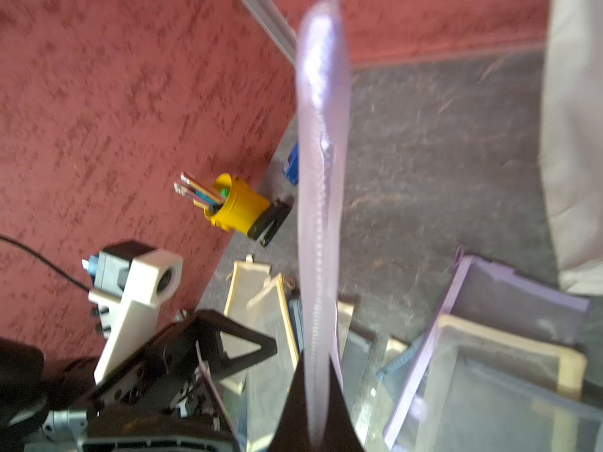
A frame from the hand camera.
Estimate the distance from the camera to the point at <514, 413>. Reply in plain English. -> Roughly 0.243 meters.
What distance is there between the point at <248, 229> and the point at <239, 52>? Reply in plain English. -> I get 0.395 meters.
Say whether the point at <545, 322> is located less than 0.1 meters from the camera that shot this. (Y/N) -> N
